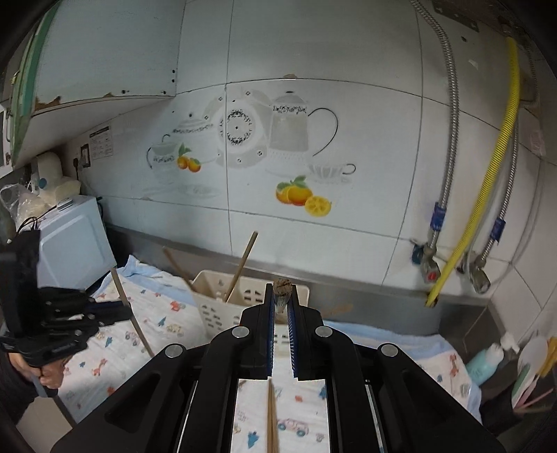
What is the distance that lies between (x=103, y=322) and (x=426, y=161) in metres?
0.48

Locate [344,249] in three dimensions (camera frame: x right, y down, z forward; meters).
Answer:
(0.124, 0.023, 0.387)

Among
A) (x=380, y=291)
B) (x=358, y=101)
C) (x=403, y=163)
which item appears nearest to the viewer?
(x=358, y=101)

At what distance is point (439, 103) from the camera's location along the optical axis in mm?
215

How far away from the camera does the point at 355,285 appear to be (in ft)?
1.31

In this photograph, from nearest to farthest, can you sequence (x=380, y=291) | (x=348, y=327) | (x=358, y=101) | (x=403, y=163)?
(x=358, y=101)
(x=403, y=163)
(x=380, y=291)
(x=348, y=327)

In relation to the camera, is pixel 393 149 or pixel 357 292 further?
pixel 357 292

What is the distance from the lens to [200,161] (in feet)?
1.28

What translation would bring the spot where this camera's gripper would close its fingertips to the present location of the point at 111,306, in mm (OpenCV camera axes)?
(-178, 37, 40)

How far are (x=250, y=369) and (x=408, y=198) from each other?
0.35 m

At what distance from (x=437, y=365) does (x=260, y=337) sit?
0.47 meters

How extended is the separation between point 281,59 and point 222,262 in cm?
41.9

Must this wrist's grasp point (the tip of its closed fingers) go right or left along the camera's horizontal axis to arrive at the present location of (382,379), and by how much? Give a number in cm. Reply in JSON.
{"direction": "right", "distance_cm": 3.2}

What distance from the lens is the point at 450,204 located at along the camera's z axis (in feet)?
0.91

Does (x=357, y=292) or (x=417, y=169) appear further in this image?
(x=357, y=292)

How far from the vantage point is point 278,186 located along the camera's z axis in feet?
1.22

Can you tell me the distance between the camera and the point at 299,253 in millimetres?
421

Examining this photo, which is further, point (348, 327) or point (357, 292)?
point (348, 327)

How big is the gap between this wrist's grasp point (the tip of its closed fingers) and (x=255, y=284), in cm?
24.6

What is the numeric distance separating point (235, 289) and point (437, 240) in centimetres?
36.5

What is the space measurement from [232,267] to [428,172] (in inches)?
16.72

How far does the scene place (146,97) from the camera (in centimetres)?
27.8

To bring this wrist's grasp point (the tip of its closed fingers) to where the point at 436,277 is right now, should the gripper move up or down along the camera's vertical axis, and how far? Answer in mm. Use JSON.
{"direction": "down", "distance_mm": 28}

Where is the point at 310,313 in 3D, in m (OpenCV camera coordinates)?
(0.015, 0.035, 0.094)

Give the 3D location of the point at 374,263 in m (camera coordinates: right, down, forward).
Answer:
(0.186, 0.051, 0.381)

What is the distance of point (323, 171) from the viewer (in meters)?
0.33

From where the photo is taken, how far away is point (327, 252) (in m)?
0.40
